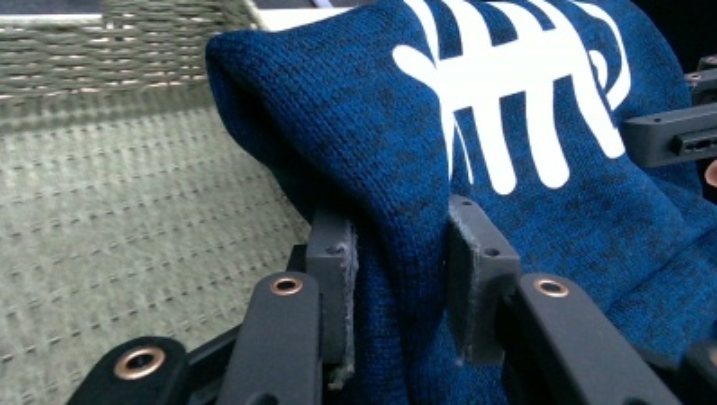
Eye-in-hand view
Operator: At what distance from the camera does the basket floor at (114, 236) appear?
Robot: 27.0 centimetres
Operator: Is the fabric at (521, 164) in excess of 30 centimetres from the lens? Yes or no?
Robot: no
Operator: Camera distance of the surface at (152, 60)?
Robot: 32.3 centimetres
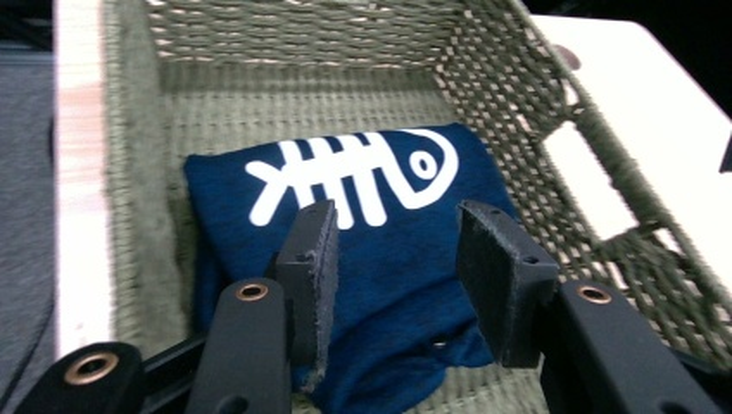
Operator: At what distance from the camera does the surface at (361, 280) appear?
Robot: 20.7 centimetres
Operator: Is the surface at (330, 147) in excess of 12 centimetres from the lens? Yes or no?
Robot: yes
Operator: Camera distance of the cloth at (380, 285)?
Robot: 20.8 centimetres
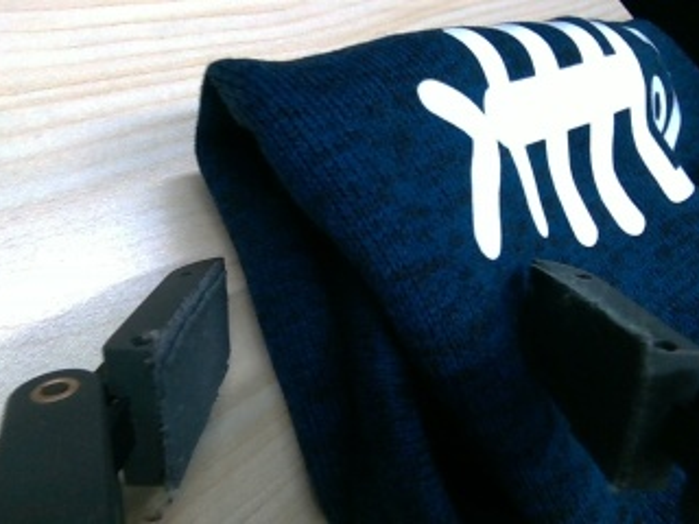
Operator: At what distance from the camera does the cloth at (396, 219) appear?
Robot: 8.7 centimetres
Operator: Is the surface at (481, 42) in excess of 6 centimetres from the lens? Yes or no?
Robot: yes
Operator: Camera distance of the surface at (178, 221)?
Robot: 11.4 centimetres
